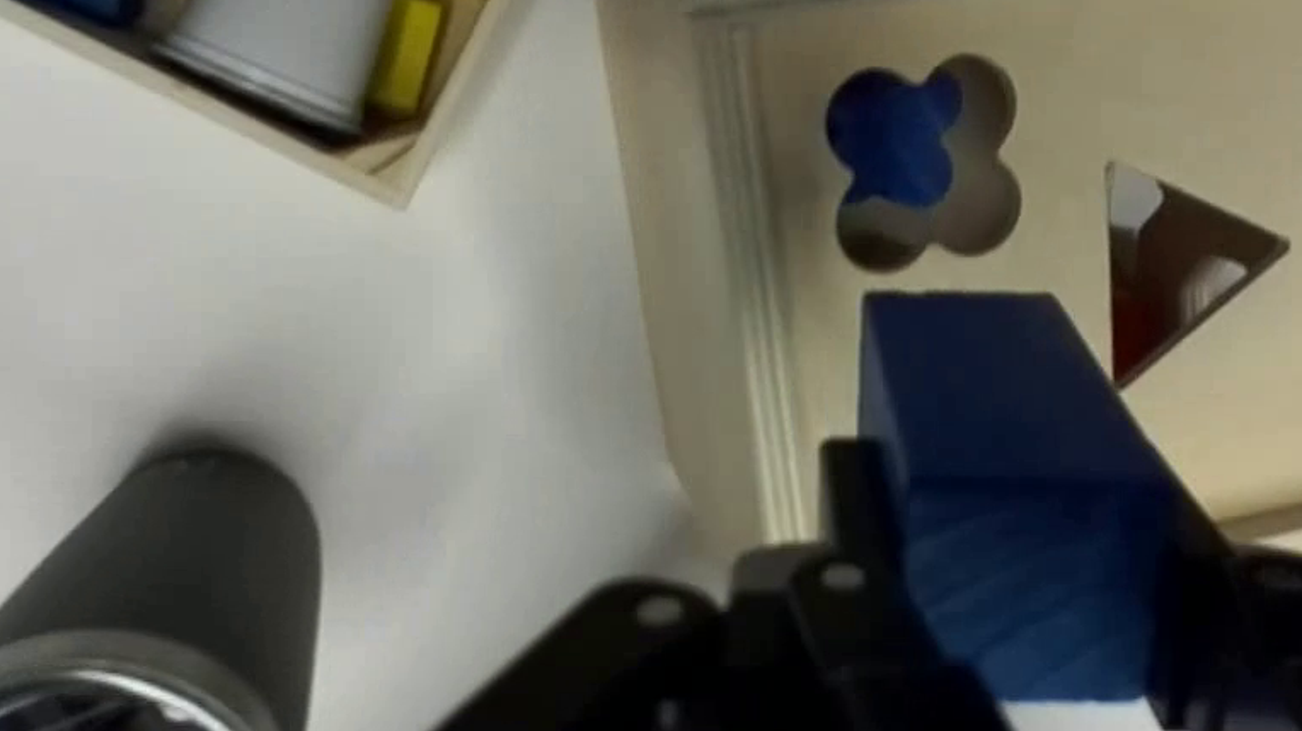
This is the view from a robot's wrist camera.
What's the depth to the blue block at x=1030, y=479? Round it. Roughly 14 cm.
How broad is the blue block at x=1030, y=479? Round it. The blue block at x=1030, y=479: about 3 cm.
